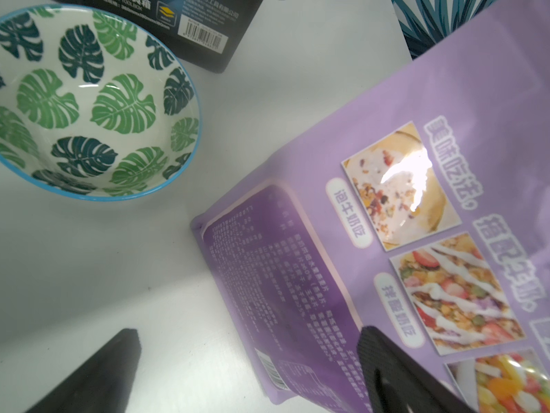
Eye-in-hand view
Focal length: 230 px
### Which way is the bowl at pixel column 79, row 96, left or right of the gripper jaws?
left

### What's the along-axis gap between the gripper tips and the bowl in cm? No need to be exact. Number only.
13

